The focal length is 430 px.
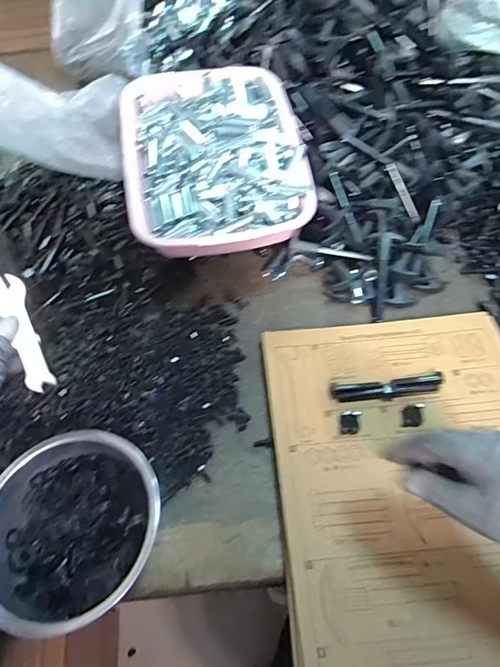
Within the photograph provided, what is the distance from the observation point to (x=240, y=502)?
473 millimetres

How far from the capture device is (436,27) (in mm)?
753

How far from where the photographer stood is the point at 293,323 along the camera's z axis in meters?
0.602

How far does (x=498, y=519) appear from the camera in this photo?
1.022ft

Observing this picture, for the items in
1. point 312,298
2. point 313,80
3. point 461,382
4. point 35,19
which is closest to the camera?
point 461,382

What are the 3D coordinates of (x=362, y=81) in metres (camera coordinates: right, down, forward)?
(0.195, -0.438, 0.749)

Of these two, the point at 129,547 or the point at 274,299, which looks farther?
the point at 274,299

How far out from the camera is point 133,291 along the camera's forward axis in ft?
1.992

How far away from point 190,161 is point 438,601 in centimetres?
60.1

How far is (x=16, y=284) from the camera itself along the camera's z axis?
40.6 cm

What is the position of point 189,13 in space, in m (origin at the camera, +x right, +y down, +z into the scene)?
(-0.144, -0.754, 1.013)

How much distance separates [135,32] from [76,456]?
0.973 meters

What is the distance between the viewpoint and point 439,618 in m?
0.393

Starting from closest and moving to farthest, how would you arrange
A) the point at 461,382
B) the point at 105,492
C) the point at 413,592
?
the point at 413,592
the point at 105,492
the point at 461,382

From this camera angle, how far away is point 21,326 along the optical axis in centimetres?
40.9

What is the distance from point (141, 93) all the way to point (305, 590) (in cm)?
69.8

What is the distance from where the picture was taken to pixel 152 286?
2.016 ft

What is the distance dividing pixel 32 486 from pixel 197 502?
0.177m

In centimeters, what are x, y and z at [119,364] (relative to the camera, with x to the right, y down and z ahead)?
(-16.5, 3.9, 54.6)

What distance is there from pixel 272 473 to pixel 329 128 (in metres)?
0.548

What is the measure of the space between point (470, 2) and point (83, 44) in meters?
0.757

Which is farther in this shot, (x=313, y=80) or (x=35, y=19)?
(x=35, y=19)

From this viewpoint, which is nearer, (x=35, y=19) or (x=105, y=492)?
(x=105, y=492)
